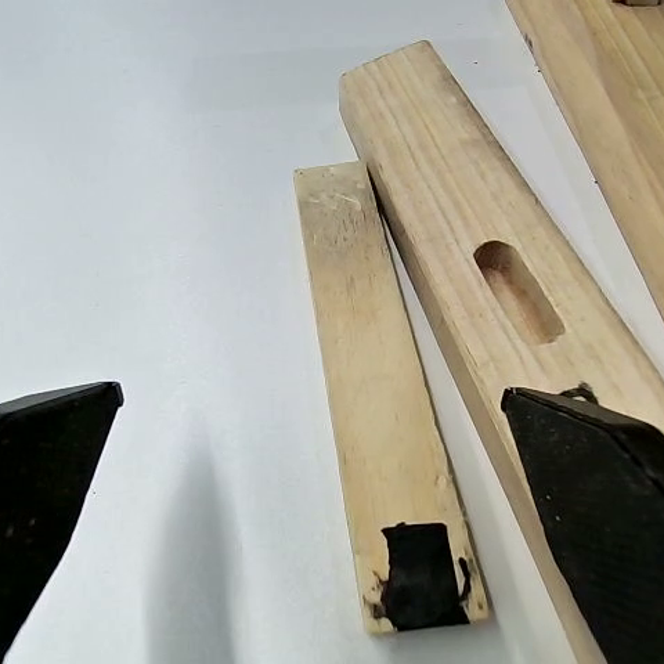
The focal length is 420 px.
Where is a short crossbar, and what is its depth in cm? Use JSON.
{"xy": [371, 415], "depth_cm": 10.2}
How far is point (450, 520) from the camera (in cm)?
9.1
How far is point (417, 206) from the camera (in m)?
0.119
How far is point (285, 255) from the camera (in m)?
0.142
